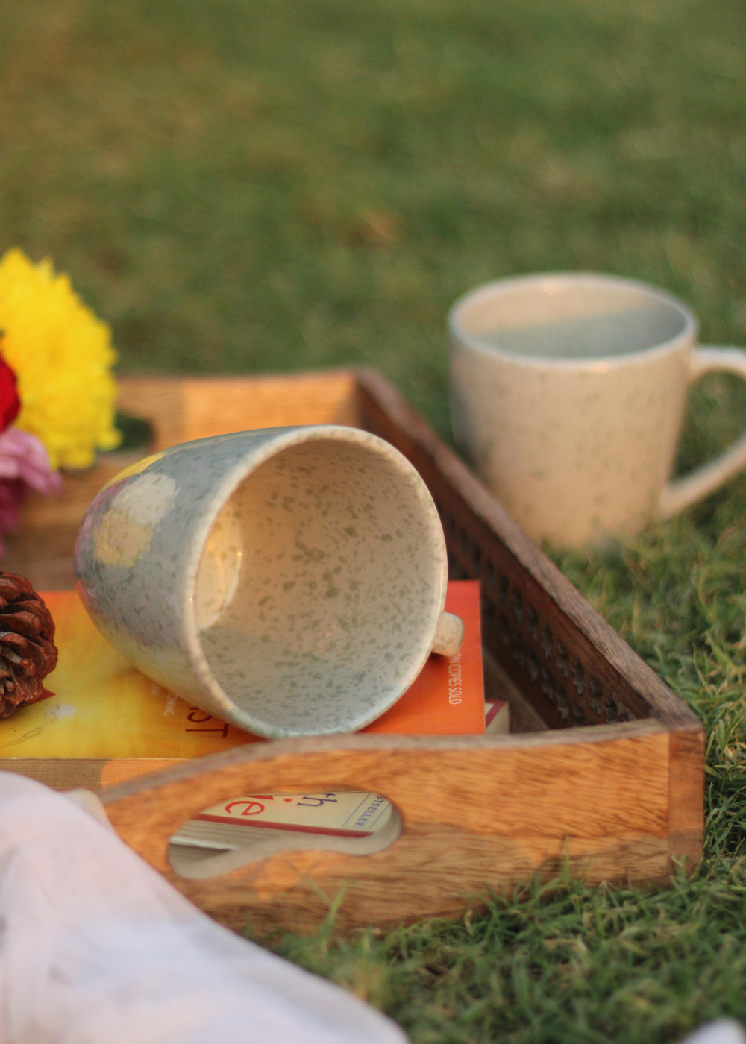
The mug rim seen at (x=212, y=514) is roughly eighty-three millimetres across.
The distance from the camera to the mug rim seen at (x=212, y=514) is three hundred ninety-three millimetres.
